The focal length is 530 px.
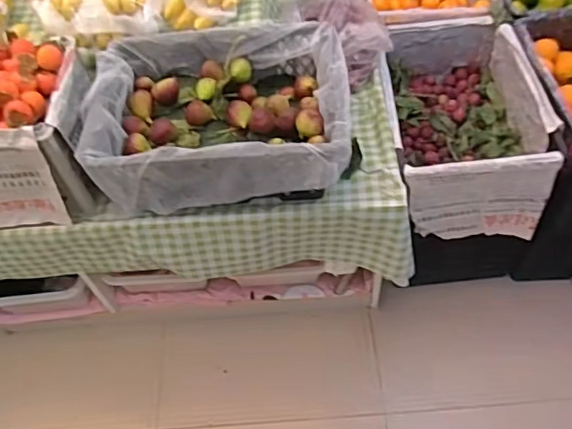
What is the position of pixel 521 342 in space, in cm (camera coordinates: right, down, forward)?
(66.6, 36.2, 150.1)

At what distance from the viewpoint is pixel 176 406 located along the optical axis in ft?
4.714

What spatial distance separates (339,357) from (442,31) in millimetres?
927

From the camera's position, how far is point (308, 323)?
4.936 feet

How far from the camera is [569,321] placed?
152.9 cm

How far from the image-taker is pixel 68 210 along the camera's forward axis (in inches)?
42.56

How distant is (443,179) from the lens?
113.2cm

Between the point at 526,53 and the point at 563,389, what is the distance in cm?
88.3

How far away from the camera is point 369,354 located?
4.811 feet

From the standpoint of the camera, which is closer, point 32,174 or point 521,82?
point 32,174

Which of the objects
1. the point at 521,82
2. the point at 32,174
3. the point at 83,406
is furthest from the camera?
the point at 83,406

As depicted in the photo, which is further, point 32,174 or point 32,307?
point 32,307

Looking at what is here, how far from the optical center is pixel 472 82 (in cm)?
147.3

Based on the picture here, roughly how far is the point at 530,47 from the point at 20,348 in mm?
1592

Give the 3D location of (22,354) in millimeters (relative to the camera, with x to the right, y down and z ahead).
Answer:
(-744, 395, 1497)

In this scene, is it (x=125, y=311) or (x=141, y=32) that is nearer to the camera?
(x=141, y=32)

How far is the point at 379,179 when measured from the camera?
1.115 meters

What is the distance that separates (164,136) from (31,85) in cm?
26.6

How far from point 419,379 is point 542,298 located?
456 mm

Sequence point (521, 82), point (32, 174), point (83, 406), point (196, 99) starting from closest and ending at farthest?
point (32, 174)
point (196, 99)
point (521, 82)
point (83, 406)

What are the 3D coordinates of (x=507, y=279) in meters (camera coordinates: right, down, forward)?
(0.651, 0.191, 1.559)

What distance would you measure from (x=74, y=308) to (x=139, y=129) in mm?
649

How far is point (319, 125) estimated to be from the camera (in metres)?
1.017
